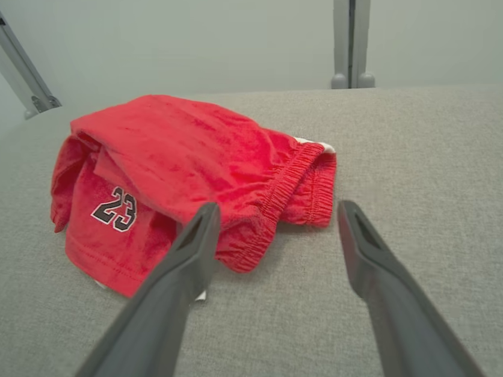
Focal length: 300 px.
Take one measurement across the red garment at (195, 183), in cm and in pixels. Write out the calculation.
True span: about 26.0 cm
Opposite edges: (51, 213), (334, 155)
Span in the image = sqrt((334 - 51)^2 + (213 - 155)^2) = 289 px
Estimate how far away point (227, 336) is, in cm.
19.5
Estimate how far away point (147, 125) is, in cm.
22.4
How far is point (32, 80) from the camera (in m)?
0.956
